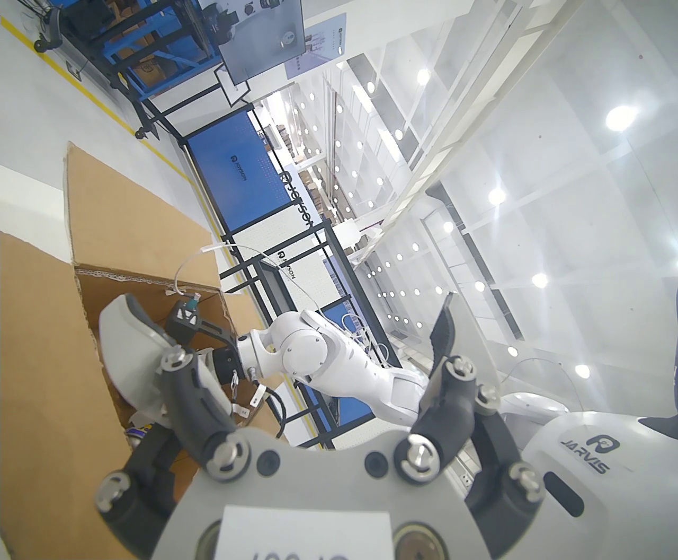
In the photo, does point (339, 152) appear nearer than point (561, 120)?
No

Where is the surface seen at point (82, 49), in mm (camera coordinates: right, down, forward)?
(-1772, -1719, 1603)

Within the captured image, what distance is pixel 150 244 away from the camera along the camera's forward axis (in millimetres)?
315

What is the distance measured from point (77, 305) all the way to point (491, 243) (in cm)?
544.0

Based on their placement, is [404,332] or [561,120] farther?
[404,332]

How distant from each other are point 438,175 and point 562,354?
12.662 feet

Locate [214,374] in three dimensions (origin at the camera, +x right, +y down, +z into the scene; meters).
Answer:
(-0.157, 0.129, 0.361)

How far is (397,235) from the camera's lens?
6.126m

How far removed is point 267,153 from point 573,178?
404.9 centimetres

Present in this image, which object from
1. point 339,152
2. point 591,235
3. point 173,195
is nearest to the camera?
point 173,195

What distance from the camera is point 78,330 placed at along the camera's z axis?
0.604ft

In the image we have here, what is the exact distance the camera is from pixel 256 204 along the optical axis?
3291 millimetres

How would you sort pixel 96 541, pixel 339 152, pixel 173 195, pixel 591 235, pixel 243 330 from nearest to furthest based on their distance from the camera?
pixel 96 541 → pixel 243 330 → pixel 173 195 → pixel 591 235 → pixel 339 152

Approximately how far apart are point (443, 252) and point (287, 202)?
350.7cm

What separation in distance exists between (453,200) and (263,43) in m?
4.008

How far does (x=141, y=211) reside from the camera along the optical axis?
12.17 inches

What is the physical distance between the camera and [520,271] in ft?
14.170

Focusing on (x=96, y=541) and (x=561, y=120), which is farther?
(x=561, y=120)

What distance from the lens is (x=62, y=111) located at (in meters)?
1.372

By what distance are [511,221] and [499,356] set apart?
265.5 cm

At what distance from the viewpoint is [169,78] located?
2.521 metres

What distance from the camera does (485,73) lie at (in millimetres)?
3198

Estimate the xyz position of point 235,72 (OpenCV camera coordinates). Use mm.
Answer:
(-853, -2043, 2348)
